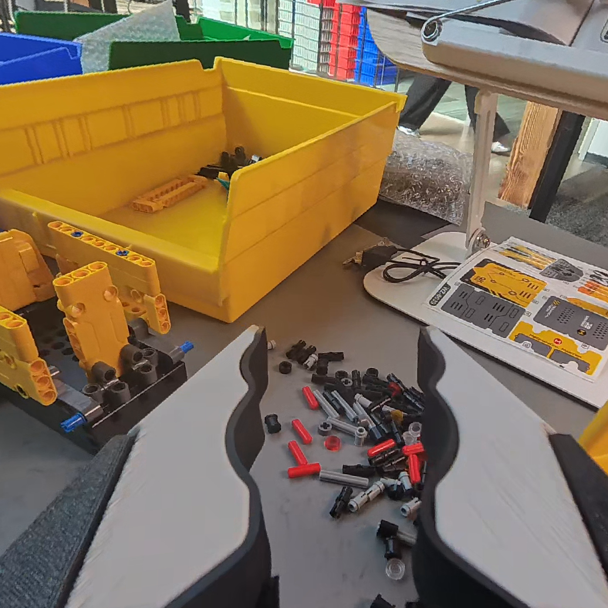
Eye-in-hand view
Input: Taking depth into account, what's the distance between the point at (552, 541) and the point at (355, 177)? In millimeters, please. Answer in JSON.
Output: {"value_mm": 389}
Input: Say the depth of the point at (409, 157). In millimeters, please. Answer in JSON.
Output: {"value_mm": 516}
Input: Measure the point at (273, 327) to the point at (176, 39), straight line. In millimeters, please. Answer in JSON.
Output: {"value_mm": 437}
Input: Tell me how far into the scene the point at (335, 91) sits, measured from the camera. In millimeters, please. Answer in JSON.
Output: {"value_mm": 494}
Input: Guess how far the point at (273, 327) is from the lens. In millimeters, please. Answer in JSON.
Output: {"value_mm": 322}
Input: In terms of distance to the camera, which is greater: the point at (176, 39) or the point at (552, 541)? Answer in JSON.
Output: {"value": "point at (176, 39)"}
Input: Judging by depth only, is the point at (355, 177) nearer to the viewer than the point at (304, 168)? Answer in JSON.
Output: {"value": false}
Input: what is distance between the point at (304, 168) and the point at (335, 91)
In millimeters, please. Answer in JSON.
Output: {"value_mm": 205}
